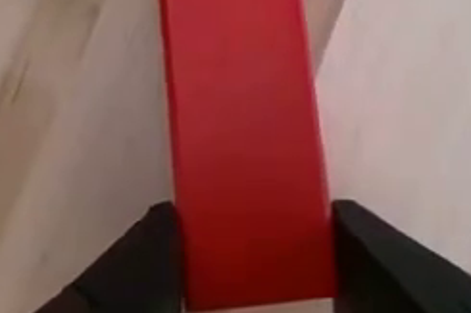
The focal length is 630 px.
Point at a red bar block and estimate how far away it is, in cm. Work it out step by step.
Position in the image: (243, 100)
Edge pixels: (167, 91), (312, 75)
Apparent span = √((312 - 167)² + (91 - 75)²) = 146 px
Real span ≈ 2.4 cm
Depth = focal length × real span / apparent span = 630 × 2.4 / 146 = 10.4 cm
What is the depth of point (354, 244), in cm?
8.9
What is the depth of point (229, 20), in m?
0.105
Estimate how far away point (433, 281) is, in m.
0.075
